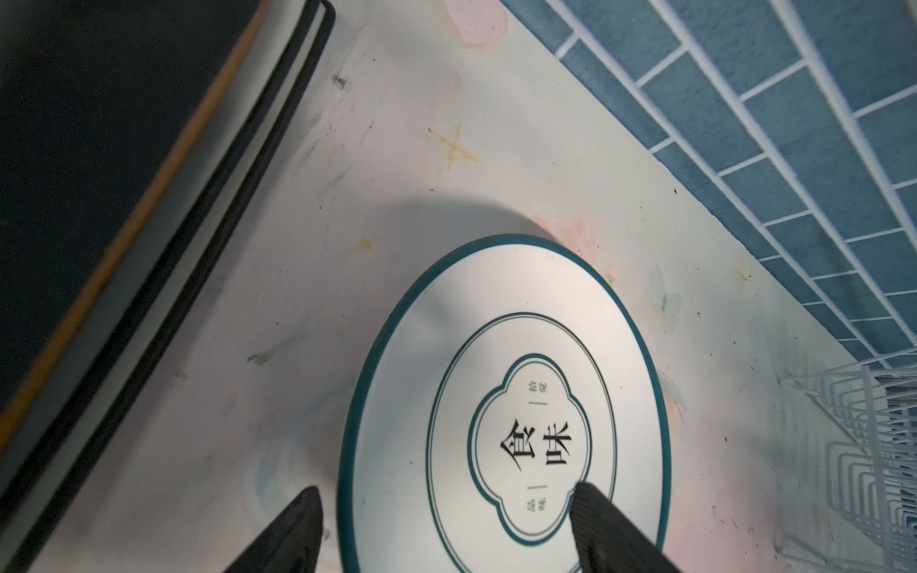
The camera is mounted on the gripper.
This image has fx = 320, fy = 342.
Prompt: So if I just push forward from here, do I pass within 0.7 inches of the round plate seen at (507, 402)?
Response: No.

